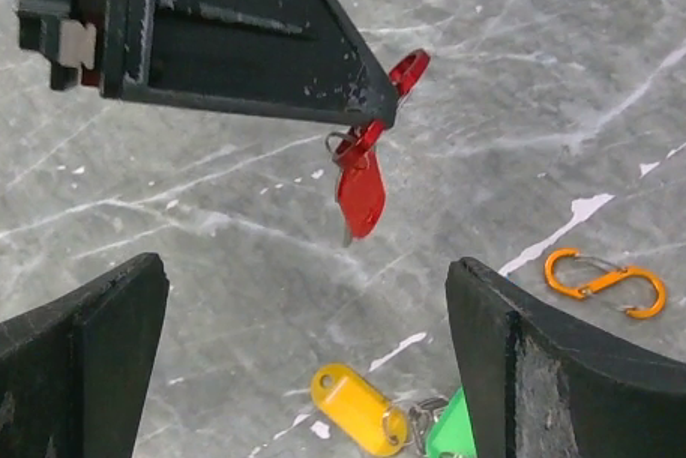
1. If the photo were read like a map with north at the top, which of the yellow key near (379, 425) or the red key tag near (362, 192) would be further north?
the red key tag
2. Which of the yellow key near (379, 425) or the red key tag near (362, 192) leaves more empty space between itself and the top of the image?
the yellow key
